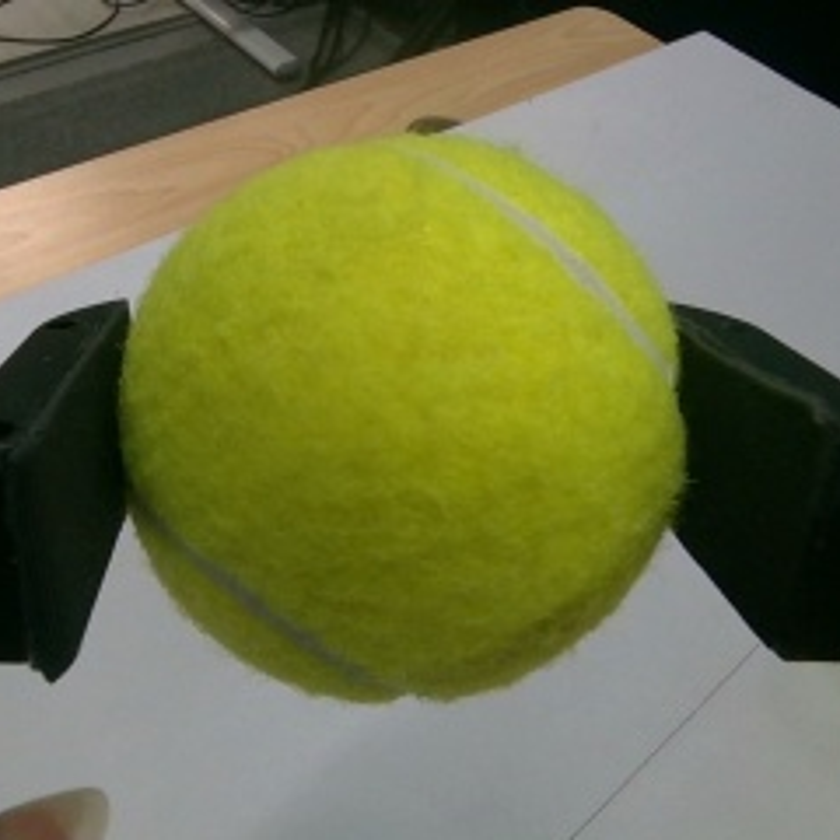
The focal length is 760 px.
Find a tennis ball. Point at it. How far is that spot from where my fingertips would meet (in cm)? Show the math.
Where the fingertips would meet: at (373, 387), depth ≈ 10.8 cm
Tennis ball: at (397, 411), depth ≈ 7.6 cm
Forward = object depth - fingertip depth = 7.6 - 10.8 = -3.2 cm
Right of the fingertips ≈ 0.1 cm
Down from the fingertips ≈ 0.4 cm
Straight-line distance = sqrt(forward^2 + right^2 + down^2) = sqrt((-3.2)^2 + 0.1^2 + 0.4^2) = 3.2 cm
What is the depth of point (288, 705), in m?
0.244
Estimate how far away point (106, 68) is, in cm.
180.7
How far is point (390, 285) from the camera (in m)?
0.077
